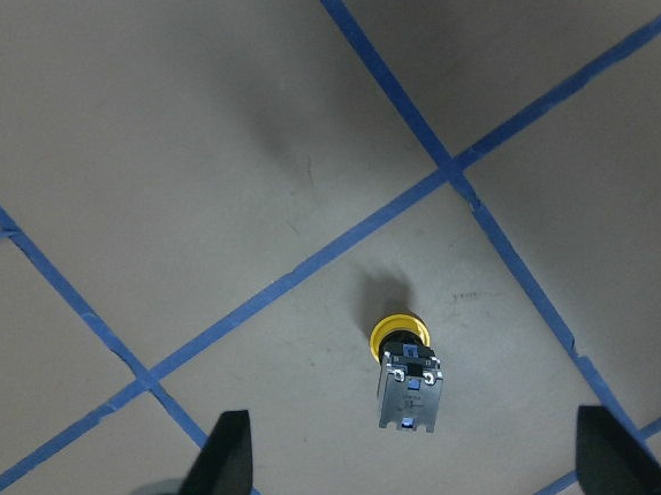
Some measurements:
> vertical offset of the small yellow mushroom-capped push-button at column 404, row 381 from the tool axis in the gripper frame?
3.7 centimeters down
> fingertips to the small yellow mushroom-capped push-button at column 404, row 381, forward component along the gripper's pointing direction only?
11.6 centimeters
